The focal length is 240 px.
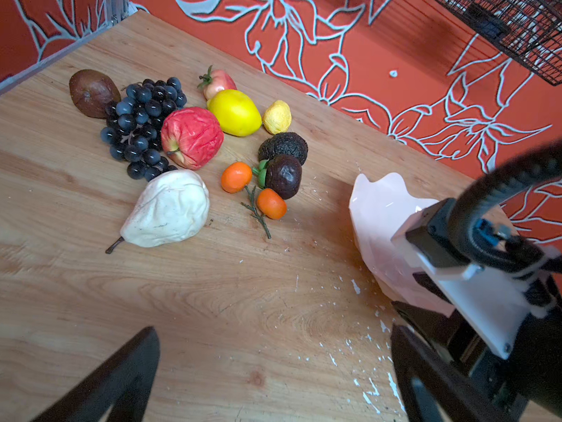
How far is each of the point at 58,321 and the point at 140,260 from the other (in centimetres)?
7.1

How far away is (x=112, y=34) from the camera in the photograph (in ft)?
1.335

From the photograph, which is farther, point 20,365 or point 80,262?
point 80,262

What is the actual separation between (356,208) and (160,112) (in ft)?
0.958

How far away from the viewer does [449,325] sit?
184 millimetres

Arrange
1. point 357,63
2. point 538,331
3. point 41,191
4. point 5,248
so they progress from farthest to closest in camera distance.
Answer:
point 357,63 > point 41,191 > point 5,248 > point 538,331

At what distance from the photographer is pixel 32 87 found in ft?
0.926

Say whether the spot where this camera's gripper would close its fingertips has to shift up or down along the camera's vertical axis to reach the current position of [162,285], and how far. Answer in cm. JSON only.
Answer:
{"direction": "down", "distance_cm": 2.1}

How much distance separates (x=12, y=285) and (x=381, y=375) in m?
0.365

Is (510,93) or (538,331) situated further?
(510,93)

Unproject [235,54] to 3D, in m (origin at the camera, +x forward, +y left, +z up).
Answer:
(0.557, 0.110, 0.354)

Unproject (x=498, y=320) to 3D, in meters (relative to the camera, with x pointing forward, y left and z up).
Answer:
(0.165, -0.146, -0.068)

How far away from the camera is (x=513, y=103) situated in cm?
62.1

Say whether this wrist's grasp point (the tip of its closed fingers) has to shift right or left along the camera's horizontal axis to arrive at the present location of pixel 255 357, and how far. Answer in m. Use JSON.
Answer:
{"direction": "left", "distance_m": 0.022}

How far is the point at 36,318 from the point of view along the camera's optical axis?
18.1 centimetres

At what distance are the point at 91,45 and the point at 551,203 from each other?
3.882ft

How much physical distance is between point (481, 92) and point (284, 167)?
0.618m

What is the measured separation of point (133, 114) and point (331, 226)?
1.018 feet

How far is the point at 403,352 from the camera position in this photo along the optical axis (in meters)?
0.089

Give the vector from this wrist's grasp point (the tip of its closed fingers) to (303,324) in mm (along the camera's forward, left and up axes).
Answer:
(178, -29, -72)

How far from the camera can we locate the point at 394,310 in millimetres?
341

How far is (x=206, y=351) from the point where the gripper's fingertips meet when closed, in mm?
157

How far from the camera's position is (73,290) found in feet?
0.654

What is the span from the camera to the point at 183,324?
22.3cm

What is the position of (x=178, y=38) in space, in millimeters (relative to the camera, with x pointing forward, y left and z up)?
(499, 225, 353)

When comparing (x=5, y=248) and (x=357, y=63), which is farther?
(x=357, y=63)

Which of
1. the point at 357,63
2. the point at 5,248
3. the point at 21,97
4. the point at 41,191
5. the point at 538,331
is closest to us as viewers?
the point at 538,331
